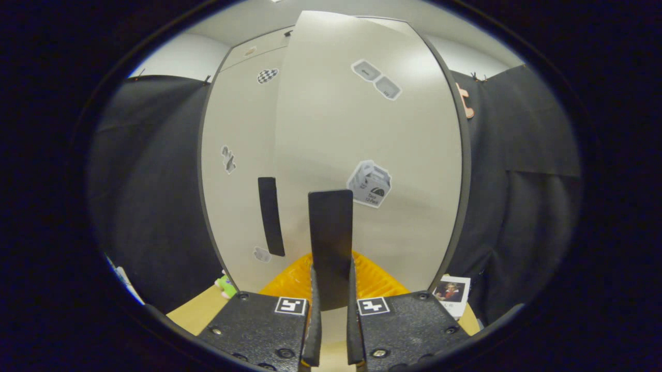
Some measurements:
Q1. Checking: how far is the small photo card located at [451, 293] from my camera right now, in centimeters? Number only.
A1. 39.4

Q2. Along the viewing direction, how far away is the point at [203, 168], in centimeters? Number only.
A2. 28.5

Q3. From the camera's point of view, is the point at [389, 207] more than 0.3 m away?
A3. Nope.

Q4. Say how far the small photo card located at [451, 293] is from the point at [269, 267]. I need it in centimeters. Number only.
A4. 66.8

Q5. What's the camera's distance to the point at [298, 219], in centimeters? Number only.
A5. 16.1

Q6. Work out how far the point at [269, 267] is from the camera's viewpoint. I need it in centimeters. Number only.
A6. 30.5

